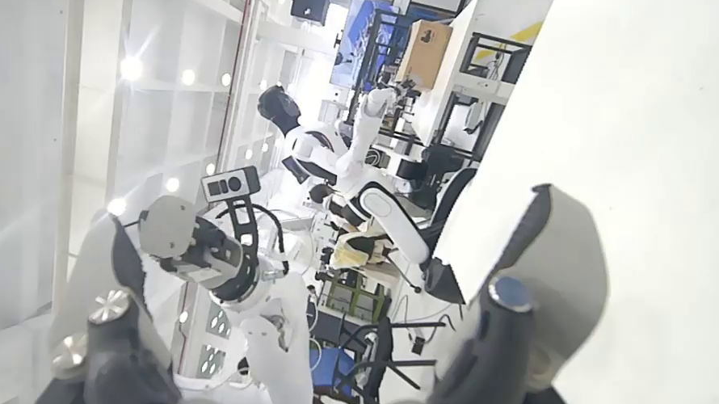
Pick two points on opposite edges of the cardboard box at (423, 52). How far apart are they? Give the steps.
Real span ≈ 28.1 cm
Opposite edges: (414, 82), (434, 21)
Span in the image = √((434 - 414)² + (82 - 21)²) = 64 px
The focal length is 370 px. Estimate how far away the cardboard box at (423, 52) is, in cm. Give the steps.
Distance = focal length · real span / span in the image = 370 · 28.1 / 64 = 162.5 cm
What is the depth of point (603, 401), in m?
0.227
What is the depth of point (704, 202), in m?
0.206
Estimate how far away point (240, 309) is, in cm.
44.5
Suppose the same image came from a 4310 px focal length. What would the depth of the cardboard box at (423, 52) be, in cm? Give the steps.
Distance = focal length · real span / span in the image = 4310 · 28.1 / 64 = 1892.4 cm
